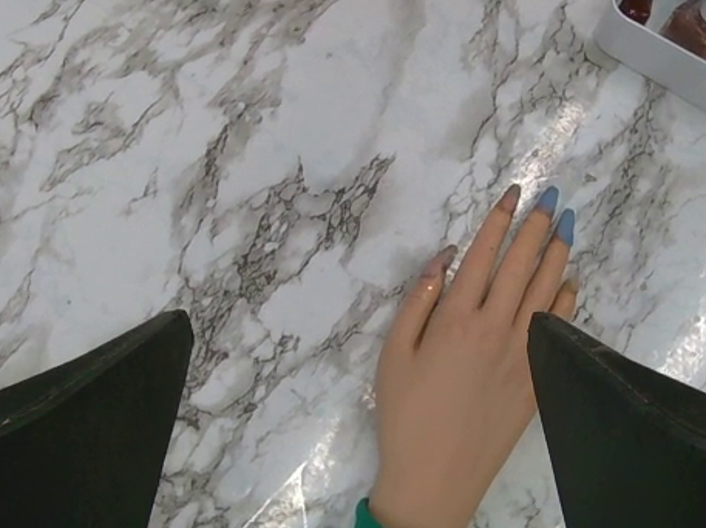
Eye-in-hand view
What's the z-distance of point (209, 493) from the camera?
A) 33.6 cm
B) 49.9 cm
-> A
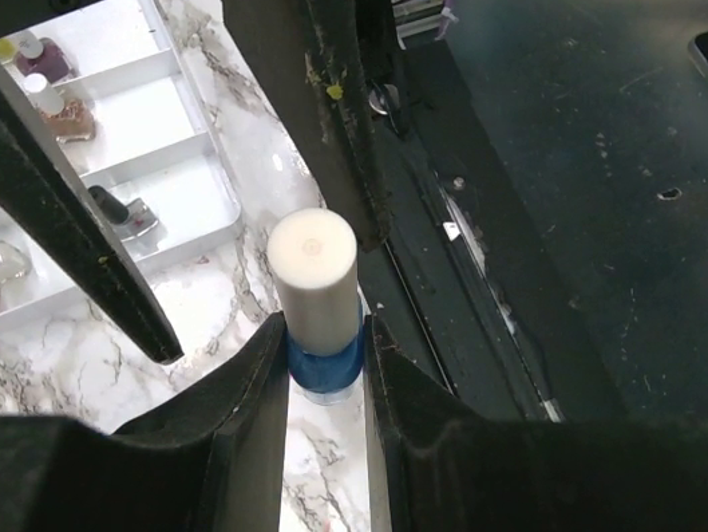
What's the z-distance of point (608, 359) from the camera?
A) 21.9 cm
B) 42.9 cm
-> B
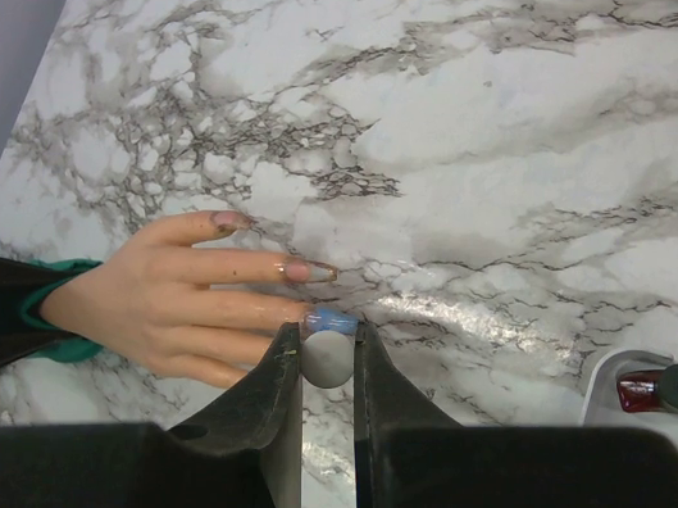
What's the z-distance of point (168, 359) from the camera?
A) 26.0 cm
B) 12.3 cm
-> A
